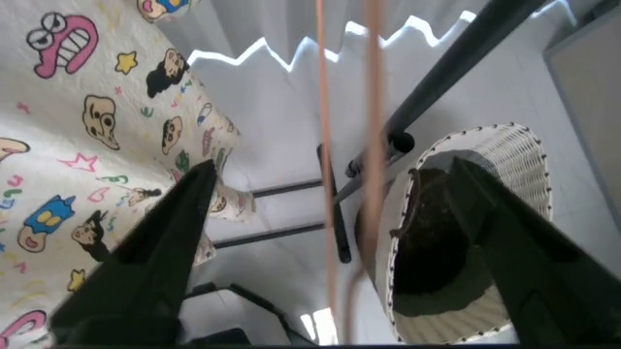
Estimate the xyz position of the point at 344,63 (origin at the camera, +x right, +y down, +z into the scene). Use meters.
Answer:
(0.134, -0.411, 1.154)

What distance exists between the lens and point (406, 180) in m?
0.647

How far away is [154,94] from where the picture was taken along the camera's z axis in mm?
319

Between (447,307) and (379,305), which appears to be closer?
(447,307)

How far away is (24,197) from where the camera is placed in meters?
0.215

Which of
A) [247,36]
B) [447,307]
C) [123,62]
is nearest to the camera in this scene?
[123,62]

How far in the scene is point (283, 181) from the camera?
1.079m

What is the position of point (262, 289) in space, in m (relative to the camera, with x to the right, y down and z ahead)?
(-0.152, 0.376, 1.021)

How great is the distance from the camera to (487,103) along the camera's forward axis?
1172mm

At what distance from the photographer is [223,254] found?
1.026 meters

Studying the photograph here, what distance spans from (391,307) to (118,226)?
1.660 ft

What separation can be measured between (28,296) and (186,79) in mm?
255

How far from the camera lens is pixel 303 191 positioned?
1074 mm

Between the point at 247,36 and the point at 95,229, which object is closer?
the point at 95,229

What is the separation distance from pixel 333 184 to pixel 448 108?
52.3 cm

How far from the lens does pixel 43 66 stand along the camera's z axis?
19.5 centimetres

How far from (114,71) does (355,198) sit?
892 millimetres

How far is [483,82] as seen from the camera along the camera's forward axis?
1.180 meters

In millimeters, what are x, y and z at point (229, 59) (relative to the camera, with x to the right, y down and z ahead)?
(-283, -411, 1113)

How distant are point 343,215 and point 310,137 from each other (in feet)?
0.975

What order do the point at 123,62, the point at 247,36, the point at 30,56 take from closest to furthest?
1. the point at 30,56
2. the point at 123,62
3. the point at 247,36

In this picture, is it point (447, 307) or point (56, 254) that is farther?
point (447, 307)

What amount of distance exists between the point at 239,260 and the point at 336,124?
0.572 meters
